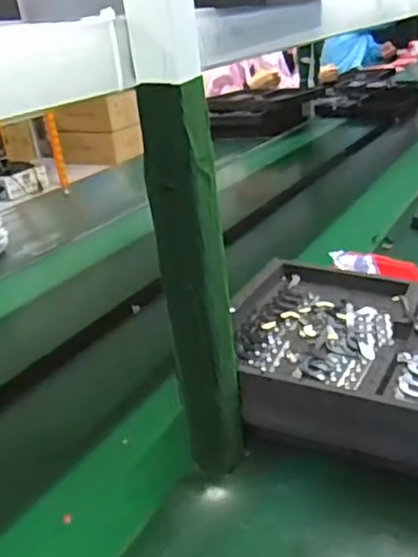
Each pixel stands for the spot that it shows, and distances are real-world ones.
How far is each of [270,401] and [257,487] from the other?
95 mm

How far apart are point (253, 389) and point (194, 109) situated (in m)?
0.293

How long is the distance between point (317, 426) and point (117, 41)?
1.328ft

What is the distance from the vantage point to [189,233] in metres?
0.562

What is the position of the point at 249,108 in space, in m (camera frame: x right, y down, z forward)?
(0.166, -0.668, 2.549)

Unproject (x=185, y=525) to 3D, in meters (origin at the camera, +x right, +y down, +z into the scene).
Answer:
(-0.023, 0.250, 0.620)

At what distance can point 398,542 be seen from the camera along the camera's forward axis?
1.842ft

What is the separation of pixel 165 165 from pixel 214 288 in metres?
0.124

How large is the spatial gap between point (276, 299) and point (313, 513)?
334 mm

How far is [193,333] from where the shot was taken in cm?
60.2

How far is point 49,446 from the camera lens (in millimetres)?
820

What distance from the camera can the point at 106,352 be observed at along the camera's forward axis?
909 mm

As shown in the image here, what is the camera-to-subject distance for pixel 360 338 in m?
0.758

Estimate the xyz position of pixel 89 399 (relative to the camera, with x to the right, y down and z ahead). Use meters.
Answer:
(-0.159, 0.166, 0.860)

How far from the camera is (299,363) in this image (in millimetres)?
710

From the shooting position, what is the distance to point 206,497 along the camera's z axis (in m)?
0.655

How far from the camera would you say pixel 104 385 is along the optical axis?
87.1 centimetres
